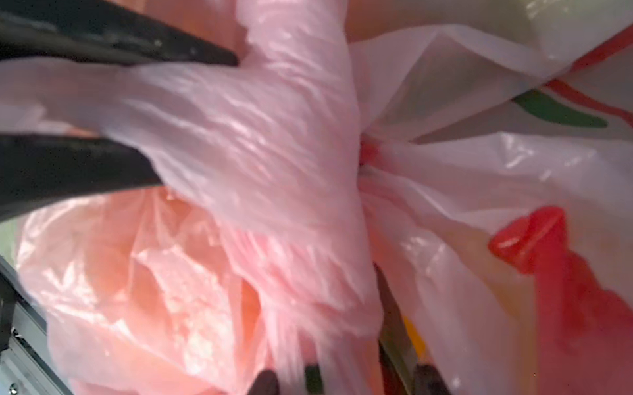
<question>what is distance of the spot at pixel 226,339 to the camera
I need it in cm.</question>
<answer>~10.1 centimeters</answer>
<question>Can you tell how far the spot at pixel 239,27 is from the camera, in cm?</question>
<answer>~8.6 centimeters</answer>
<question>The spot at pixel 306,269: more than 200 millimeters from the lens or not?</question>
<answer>nope</answer>
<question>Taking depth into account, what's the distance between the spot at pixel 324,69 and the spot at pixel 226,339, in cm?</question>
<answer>~5.8 centimeters</answer>
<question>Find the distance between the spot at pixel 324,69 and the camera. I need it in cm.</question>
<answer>~7.6 centimeters</answer>
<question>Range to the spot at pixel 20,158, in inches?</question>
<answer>~2.4 inches</answer>
